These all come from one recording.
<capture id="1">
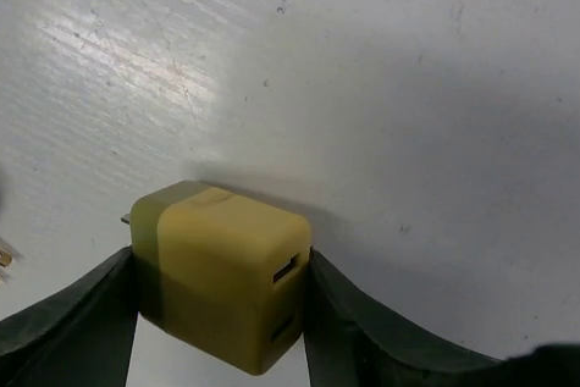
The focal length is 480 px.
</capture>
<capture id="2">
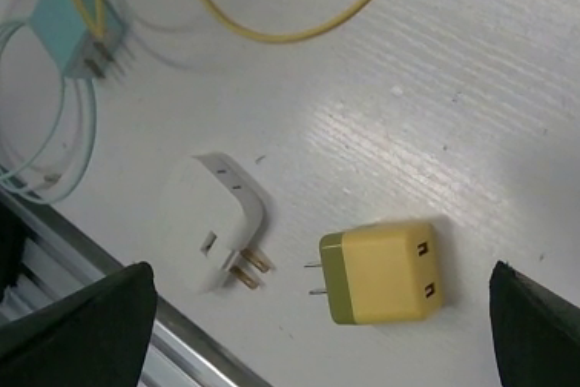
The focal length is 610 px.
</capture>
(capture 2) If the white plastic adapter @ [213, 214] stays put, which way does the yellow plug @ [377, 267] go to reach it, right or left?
left
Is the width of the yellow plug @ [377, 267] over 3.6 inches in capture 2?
no
